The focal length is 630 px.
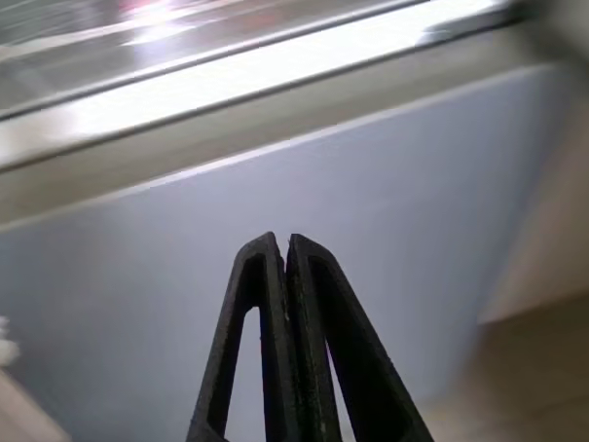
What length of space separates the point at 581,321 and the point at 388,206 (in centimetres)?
83.2

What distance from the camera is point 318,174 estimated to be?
531 millimetres

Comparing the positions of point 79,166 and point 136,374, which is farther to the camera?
point 136,374

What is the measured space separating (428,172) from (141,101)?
0.842ft

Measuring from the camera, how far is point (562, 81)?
552 mm

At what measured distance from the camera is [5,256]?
1.567 feet

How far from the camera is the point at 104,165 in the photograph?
0.491 metres

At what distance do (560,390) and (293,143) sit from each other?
913 millimetres

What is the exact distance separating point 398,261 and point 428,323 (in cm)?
17.4

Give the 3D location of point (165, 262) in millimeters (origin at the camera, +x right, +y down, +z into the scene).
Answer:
(-114, 36, 546)

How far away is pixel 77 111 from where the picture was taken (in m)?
0.480

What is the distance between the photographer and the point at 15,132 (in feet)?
1.559

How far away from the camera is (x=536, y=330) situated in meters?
1.252

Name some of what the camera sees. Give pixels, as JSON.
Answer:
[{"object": "bottom fridge door", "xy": [228, 243]}]

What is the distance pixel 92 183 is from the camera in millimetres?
481

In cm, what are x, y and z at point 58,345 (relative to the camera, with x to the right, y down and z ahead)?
(-23.0, 12.0, 58.8)
